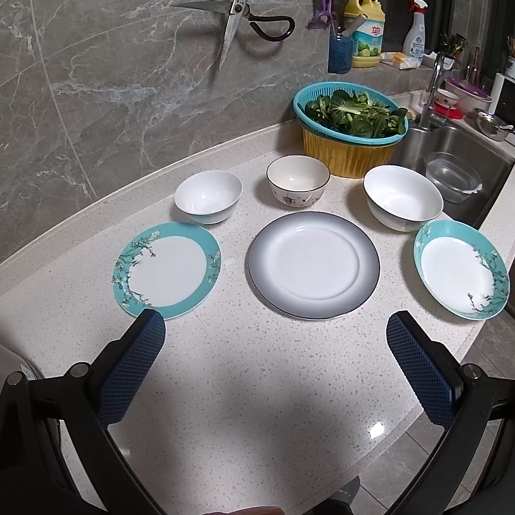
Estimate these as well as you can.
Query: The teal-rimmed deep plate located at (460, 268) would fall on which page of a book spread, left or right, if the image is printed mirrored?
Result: Left.
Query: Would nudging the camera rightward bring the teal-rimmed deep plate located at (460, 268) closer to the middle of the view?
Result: Yes.
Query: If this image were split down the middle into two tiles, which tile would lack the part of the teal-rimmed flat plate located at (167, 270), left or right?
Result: Right.
